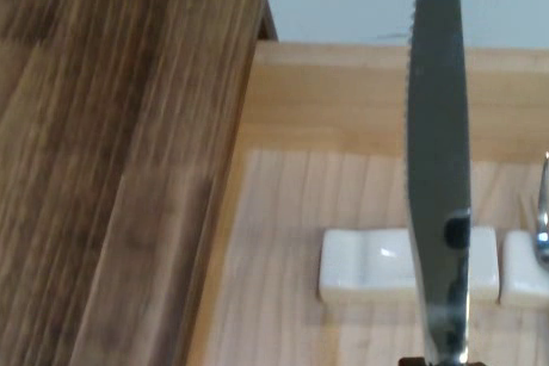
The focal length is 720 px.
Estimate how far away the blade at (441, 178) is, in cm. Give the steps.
Real span ≈ 1.3 cm
Edge pixels: (408, 179), (470, 178)
Apparent span = √((470 - 408)² + (179 - 178)²) = 62 px
Depth = focal length × real span / apparent span = 720 × 1.3 / 62 = 15.1 cm
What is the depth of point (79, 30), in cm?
40.3
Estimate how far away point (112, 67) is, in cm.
39.1
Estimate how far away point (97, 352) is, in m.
0.331
